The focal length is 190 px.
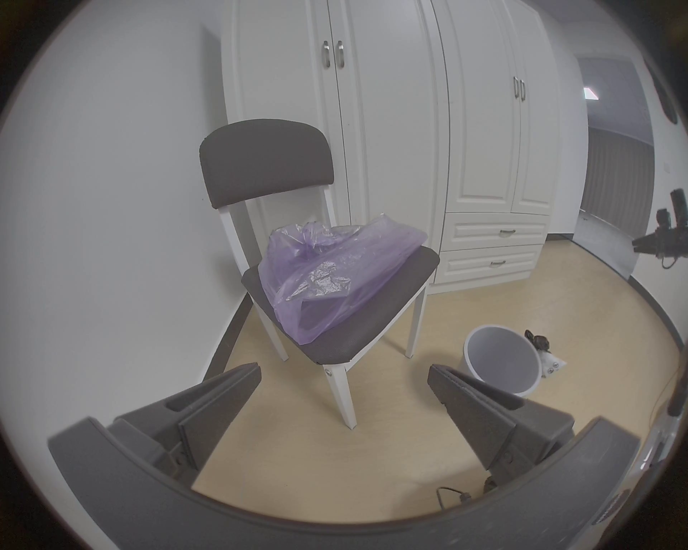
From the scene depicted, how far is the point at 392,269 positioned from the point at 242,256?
0.379m

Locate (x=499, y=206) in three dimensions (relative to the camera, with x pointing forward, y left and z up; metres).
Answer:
(0.674, -0.724, 0.323)

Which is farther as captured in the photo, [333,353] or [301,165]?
[301,165]

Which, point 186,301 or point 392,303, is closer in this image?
point 392,303

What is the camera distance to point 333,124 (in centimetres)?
51.4

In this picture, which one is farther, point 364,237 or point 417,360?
point 417,360

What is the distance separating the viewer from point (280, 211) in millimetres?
669

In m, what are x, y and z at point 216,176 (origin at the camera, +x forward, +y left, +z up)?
(0.335, 0.286, 0.223)

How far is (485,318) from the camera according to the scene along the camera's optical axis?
74.6 centimetres

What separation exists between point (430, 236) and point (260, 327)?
2.983ft

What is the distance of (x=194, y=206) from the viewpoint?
598 mm

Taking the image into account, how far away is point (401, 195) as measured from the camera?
658 millimetres

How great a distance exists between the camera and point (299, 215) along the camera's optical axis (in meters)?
0.680

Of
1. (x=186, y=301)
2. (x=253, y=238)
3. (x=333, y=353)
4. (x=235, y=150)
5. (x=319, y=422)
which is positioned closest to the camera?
(x=333, y=353)

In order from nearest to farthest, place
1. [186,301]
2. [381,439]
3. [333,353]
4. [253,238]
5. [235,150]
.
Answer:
[333,353], [235,150], [381,439], [186,301], [253,238]

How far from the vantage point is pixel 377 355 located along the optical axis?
681 mm

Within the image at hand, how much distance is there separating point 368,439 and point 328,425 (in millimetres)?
130

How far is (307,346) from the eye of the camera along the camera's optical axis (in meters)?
0.239

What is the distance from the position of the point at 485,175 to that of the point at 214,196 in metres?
0.957

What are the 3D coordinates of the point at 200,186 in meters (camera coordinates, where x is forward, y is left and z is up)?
(0.631, 0.617, 0.385)

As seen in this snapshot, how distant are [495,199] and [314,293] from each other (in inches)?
36.67

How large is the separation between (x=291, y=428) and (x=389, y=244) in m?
0.607

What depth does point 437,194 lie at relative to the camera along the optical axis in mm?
654
